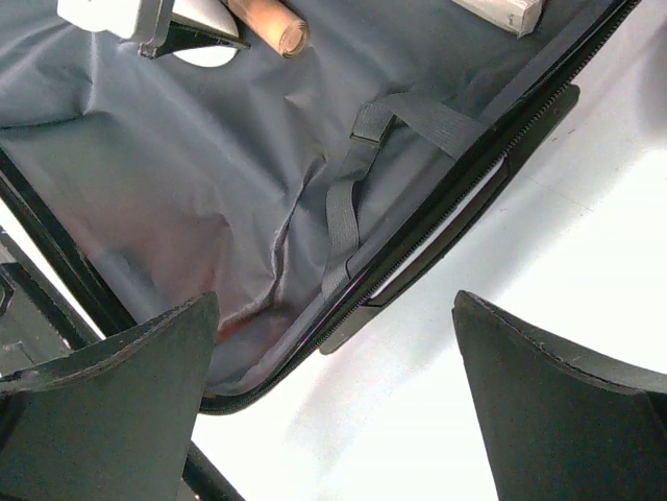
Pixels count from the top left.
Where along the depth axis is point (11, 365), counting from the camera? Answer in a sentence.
In this image, the depth of point (11, 365) is roughly 517 mm.

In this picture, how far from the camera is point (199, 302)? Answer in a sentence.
Judging by eye, point (199, 302) is 132 mm from the camera.

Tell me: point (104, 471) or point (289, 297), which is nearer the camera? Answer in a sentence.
Between point (104, 471) and point (289, 297), the one closer to the camera is point (104, 471).

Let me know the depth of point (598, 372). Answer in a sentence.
Judging by eye, point (598, 372) is 75 mm from the camera.

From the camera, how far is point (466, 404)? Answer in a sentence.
The camera is separated from point (466, 404) by 315 mm.

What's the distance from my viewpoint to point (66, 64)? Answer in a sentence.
The range from the camera to point (66, 64) is 391 mm.

